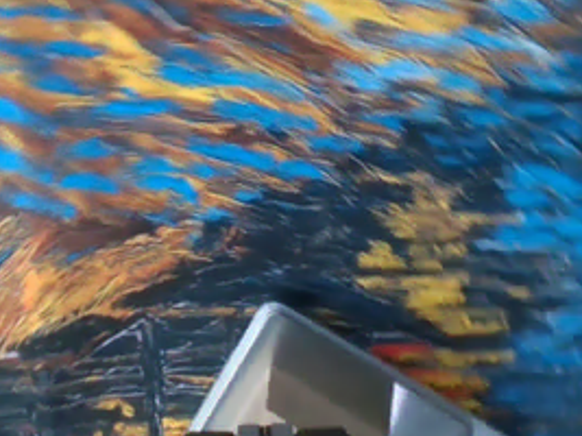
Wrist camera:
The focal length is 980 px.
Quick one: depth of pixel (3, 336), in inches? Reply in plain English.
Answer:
The camera sees pixel (3, 336) at a depth of 16.8 inches.
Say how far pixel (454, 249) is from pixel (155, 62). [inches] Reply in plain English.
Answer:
As the crow flies, pixel (454, 249) to pixel (155, 62) is 5.9 inches.
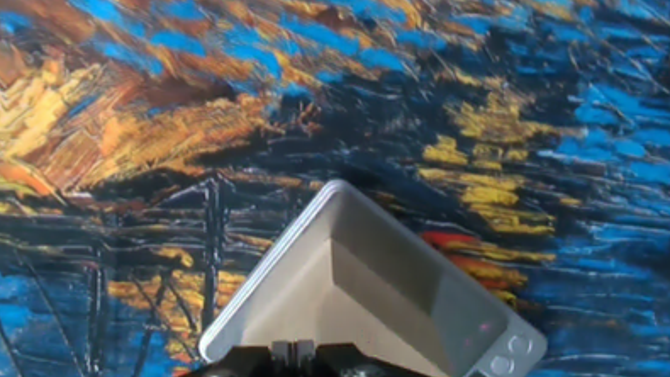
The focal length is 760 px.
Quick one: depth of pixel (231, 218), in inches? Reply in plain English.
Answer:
The camera sees pixel (231, 218) at a depth of 13.8 inches.
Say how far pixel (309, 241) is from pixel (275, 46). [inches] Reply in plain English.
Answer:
As the crow flies, pixel (309, 241) to pixel (275, 46) is 3.4 inches.
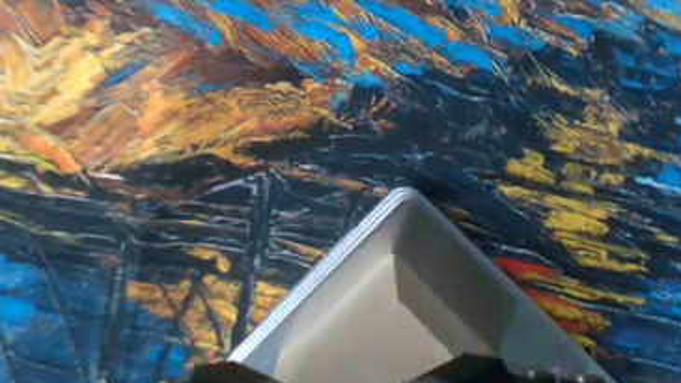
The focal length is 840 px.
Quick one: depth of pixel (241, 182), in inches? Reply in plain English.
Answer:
The camera sees pixel (241, 182) at a depth of 13.2 inches.
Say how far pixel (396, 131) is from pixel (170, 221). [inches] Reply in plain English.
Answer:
As the crow flies, pixel (396, 131) to pixel (170, 221) is 3.8 inches.
